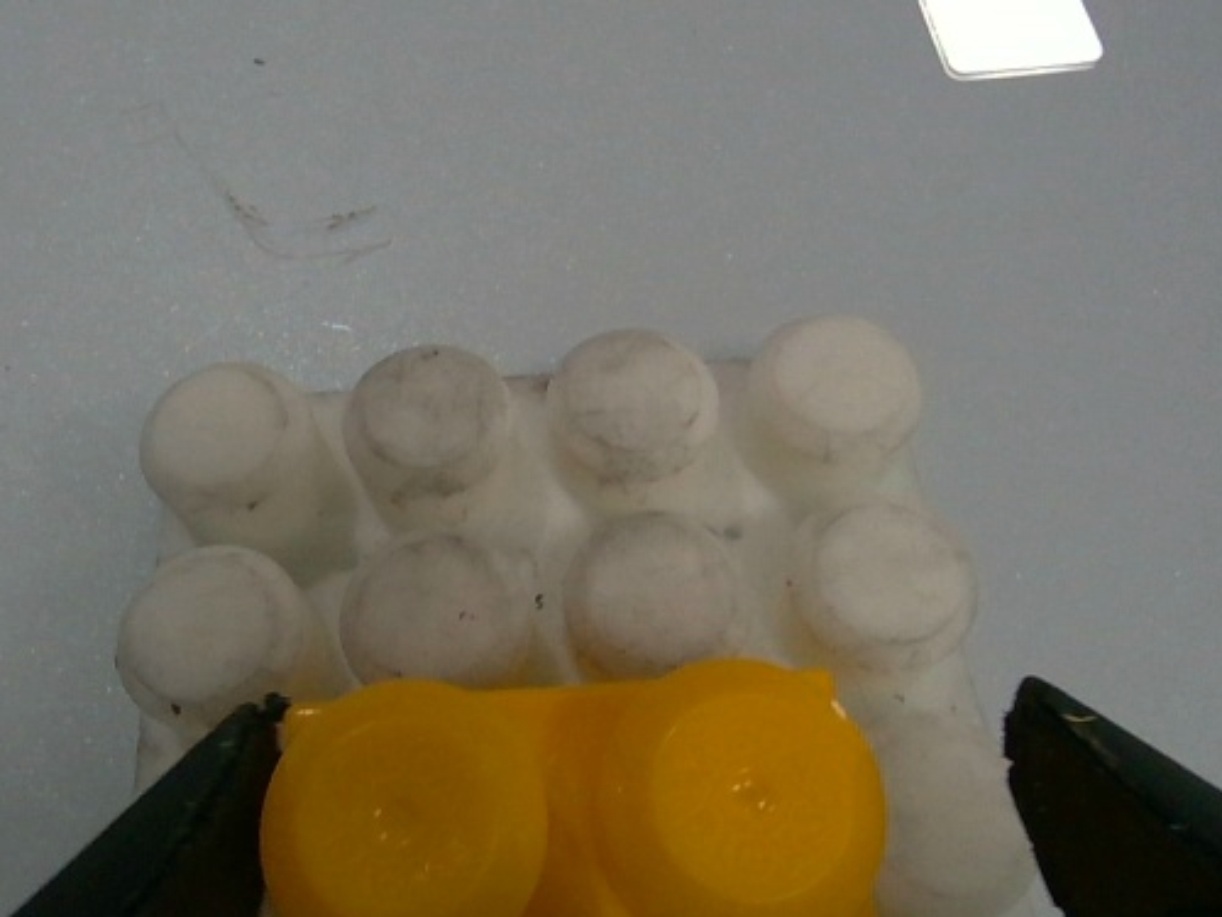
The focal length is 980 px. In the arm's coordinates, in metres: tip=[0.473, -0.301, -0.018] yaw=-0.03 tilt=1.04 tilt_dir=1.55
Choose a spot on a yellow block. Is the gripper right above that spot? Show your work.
Yellow block: at (578, 822)
Spot straight below the gripper: (613, 689)
Gap right in the image ≈ -0.004 m
Gap up in the image ≈ -0.014 m
Image right, in the arm's axes = (cos(yaw), sin(yaw)) = (cos(-0.03), sin(-0.03)) = (1.000, -0.030)
Image up, in the arm's axes = (-sin(yaw), cos(yaw)) = (0.030, 1.000)
Move = gap right * image right + gap up * image up = -0.004 * (1.000, -0.030) + (-0.014) * (0.030, 1.000) = (-0.004, -0.014) m
Target = tip + move = (0.473, -0.301) + (-0.004, -0.014) = (0.469, -0.315) m
Length of the move = sqrt((-0.004)^2 + (-0.014)^2) = 0.015 m
Lined up (within 0.02 m)? 0.015 < 0.02, so yes
